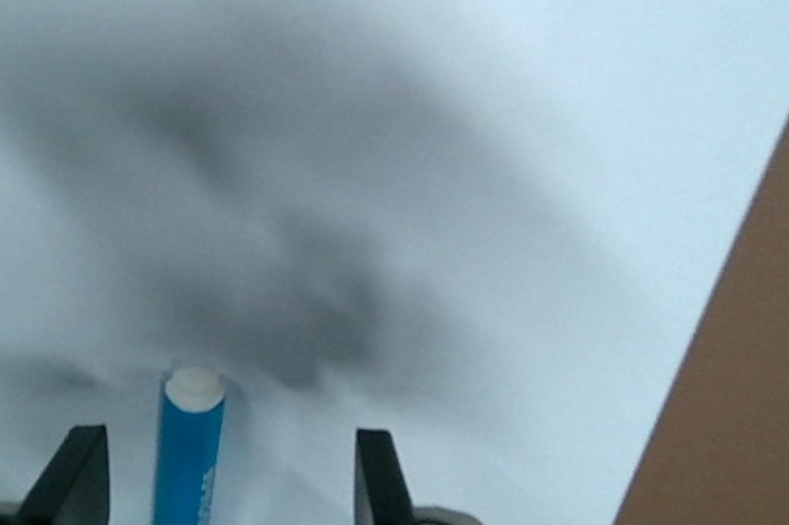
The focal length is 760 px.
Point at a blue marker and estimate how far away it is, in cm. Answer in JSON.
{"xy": [188, 508], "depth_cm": 19.8}
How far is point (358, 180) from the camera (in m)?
0.186
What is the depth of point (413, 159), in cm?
18.5
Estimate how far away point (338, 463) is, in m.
0.209
